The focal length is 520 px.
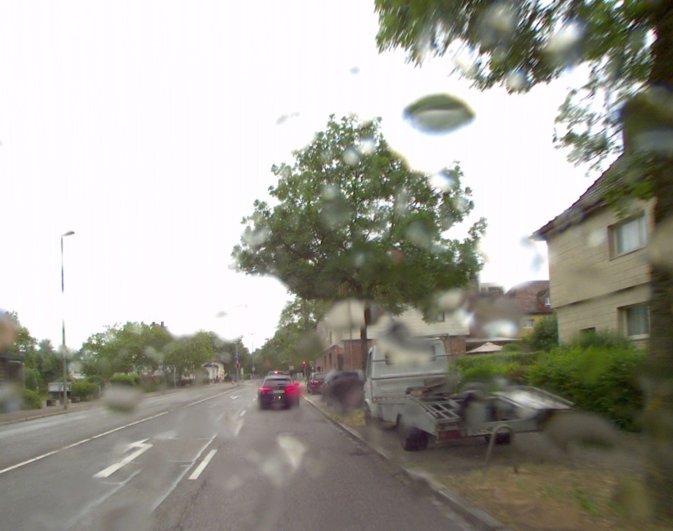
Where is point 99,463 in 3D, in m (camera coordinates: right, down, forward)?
(-4.17, 3.35, 8.26)

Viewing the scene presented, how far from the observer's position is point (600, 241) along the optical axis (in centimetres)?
1919

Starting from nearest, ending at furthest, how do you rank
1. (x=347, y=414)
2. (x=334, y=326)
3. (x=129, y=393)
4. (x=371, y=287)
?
(x=347, y=414), (x=371, y=287), (x=334, y=326), (x=129, y=393)

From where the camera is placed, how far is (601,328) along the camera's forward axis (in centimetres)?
1903

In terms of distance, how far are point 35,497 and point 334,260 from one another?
10.5 meters

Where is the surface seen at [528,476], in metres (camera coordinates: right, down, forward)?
(2.33, 2.58, 6.49)

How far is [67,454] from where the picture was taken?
30.2 ft

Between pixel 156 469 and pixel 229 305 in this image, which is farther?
pixel 229 305

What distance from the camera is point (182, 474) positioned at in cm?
743

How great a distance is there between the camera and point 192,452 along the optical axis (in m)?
9.43

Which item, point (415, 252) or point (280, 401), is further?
point (280, 401)

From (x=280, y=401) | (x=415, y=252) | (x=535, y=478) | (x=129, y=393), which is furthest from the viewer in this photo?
(x=129, y=393)

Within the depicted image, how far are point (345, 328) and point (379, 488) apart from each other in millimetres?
34060

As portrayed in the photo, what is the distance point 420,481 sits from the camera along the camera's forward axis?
7085 mm

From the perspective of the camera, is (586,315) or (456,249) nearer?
(456,249)

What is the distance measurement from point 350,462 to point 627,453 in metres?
4.01

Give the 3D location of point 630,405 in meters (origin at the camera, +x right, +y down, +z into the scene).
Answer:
(5.09, 2.50, 9.73)

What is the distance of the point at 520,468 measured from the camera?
22.4ft

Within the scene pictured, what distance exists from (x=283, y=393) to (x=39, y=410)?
13781mm

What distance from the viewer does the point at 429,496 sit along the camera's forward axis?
668 cm

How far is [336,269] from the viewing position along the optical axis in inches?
595

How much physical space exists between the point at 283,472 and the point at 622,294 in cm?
1453

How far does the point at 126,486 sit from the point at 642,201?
6.57 metres
